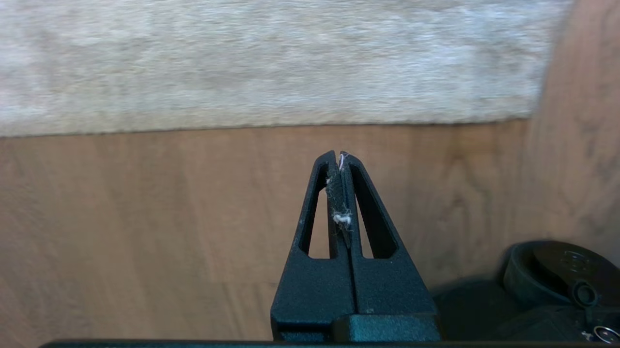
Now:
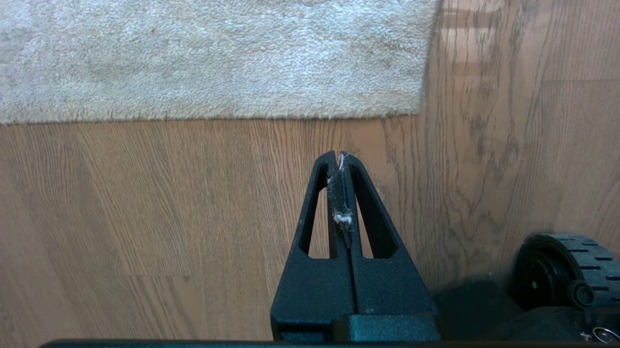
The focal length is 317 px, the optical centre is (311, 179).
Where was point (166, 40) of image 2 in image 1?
[285, 47]
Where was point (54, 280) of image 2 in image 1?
[138, 287]
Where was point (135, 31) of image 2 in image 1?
[255, 38]
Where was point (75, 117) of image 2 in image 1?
[181, 124]
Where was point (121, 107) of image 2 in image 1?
[230, 114]
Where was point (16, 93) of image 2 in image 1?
[126, 102]
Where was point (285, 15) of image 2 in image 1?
[411, 21]
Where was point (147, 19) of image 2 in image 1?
[268, 25]
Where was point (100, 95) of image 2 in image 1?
[210, 102]
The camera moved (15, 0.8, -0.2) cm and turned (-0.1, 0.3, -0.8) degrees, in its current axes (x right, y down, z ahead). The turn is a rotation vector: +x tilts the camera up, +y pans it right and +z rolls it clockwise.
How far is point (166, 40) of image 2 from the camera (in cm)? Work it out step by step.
In image 1: (285, 47)
Lens distortion: small
Without the rotation = (285, 47) rotated by (0.1, -0.3, 0.8) degrees = (285, 46)
Parallax in x = 285 − 166 = 119 px
Pixels from centre = 285 − 311 = -26 px
Depth = (focal length × move right − pixels from centre × move ahead) / parallax = (317 × 15 − (-26) × (-0.2)) / 119 = (4755 − 5.2) / 119 = 4749.8 / 119 = 39.9 cm
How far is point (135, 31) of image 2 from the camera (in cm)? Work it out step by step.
In image 1: (255, 38)
Lens distortion: small
Without the rotation = (255, 38) rotated by (0.1, -0.3, 0.8) degrees = (255, 36)
Parallax in x = 255 − 135 = 120 px
Pixels from centre = 255 − 311 = -56 px
Depth = (focal length × move right − pixels from centre × move ahead) / parallax = (317 × 15 − (-56) × (-0.2)) / 120 = (4755 − 11.2) / 120 = 4743.8 / 120 = 39.5 cm
